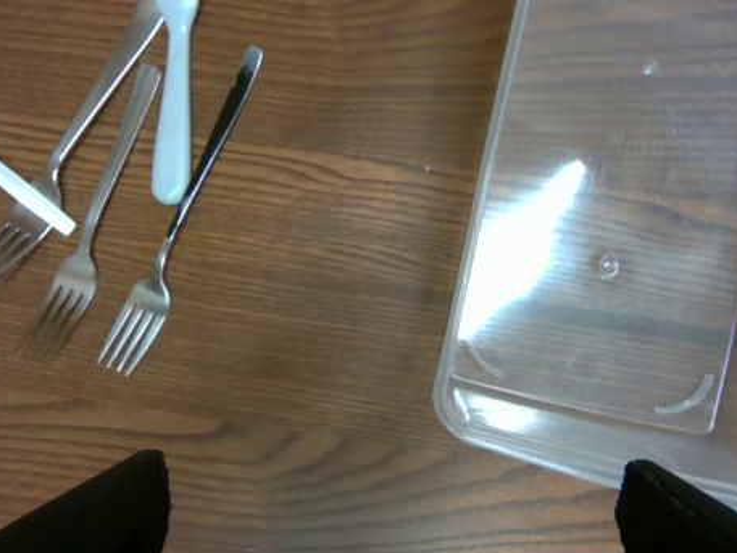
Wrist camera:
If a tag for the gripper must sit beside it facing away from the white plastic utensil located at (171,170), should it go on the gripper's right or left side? right
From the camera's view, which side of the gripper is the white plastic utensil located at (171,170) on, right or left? left
